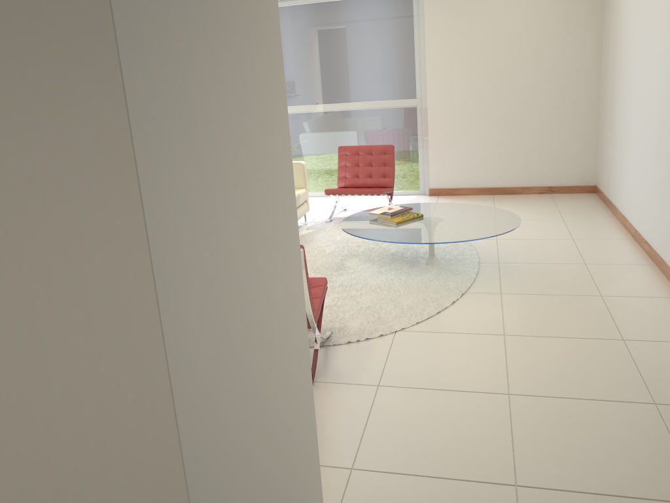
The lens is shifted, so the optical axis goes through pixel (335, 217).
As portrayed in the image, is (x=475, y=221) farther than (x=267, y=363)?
Yes

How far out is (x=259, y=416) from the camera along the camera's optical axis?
1.50 meters

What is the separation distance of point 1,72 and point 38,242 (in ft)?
0.99

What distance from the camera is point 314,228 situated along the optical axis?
6.52m

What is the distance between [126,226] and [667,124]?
453 cm

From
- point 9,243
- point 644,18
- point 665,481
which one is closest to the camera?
point 9,243

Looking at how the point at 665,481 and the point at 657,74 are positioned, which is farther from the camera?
the point at 657,74

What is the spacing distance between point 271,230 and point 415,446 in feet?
5.29

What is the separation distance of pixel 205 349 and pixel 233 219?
0.31 metres

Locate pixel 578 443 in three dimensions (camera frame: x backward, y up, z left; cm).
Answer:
(-263, -103, -111)

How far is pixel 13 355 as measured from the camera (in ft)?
3.78

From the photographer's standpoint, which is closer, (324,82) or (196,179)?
(196,179)

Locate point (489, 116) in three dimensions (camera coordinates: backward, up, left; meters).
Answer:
(-7.30, 1.27, -1.95)

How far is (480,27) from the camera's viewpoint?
706 cm

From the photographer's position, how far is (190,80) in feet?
3.80

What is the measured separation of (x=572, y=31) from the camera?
683 centimetres

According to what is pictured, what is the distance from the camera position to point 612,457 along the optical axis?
2.53m

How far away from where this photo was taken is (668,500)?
227cm

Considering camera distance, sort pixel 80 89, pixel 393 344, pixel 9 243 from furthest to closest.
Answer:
pixel 393 344
pixel 9 243
pixel 80 89

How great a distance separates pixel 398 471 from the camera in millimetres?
2539

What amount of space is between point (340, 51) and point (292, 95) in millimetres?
893

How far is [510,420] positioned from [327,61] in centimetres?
580

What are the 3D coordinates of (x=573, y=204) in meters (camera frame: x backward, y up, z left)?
(-6.76, 0.15, -2.78)
